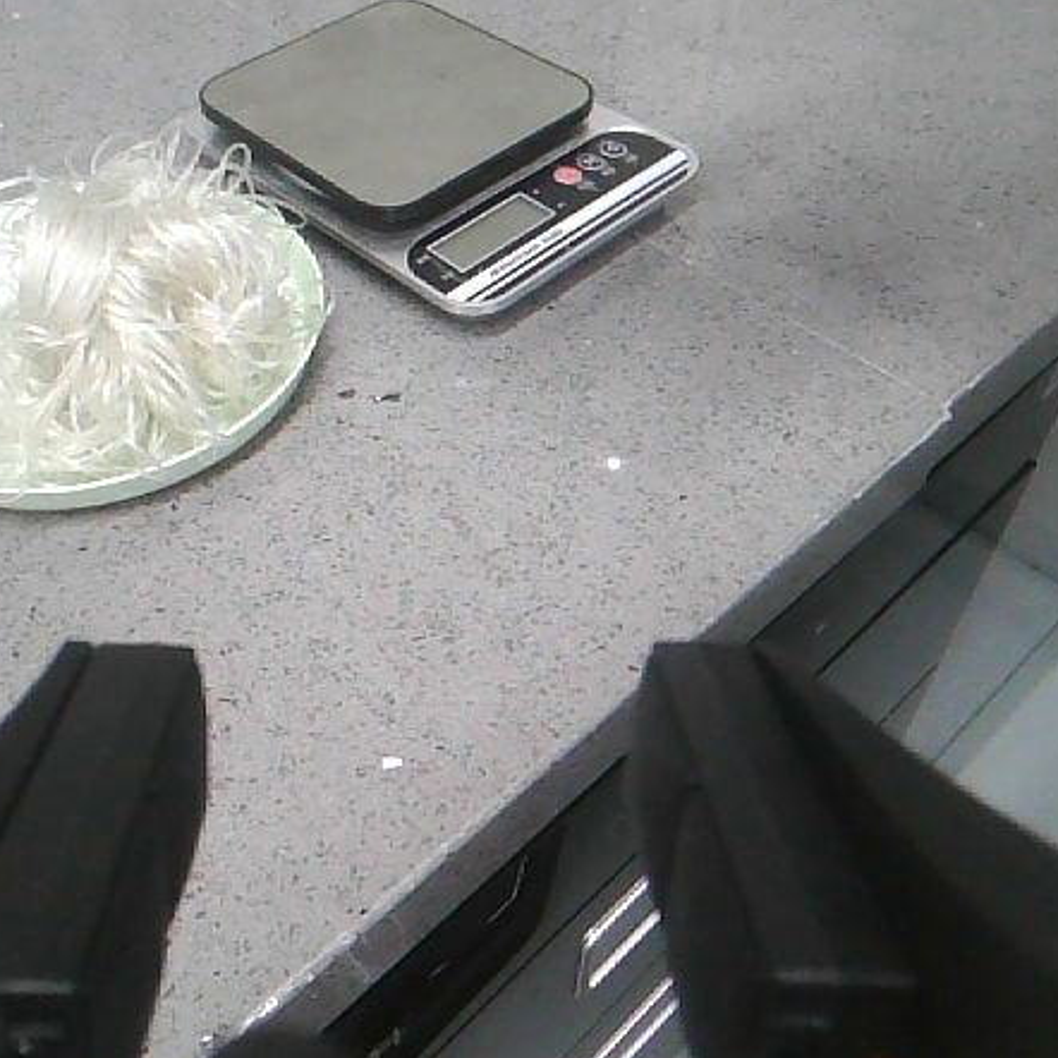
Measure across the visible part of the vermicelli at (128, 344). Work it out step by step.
Real span ≈ 10.1 cm
Endpoints: (75, 179), (167, 461)
Apparent span = √((167 − 75)² + (461 − 179)²) = 297 px
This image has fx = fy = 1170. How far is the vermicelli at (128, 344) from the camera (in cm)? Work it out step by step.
Distance from the camera = focal length × real span ÷ apparent span = 1170 × 10.1 ÷ 297 = 39.8 cm
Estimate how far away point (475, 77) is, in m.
0.535
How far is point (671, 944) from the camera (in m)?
0.099
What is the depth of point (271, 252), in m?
0.454
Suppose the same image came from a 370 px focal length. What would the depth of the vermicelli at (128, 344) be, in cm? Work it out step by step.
Distance from the camera = focal length × real span ÷ apparent span = 370 × 10.1 ÷ 297 = 12.6 cm
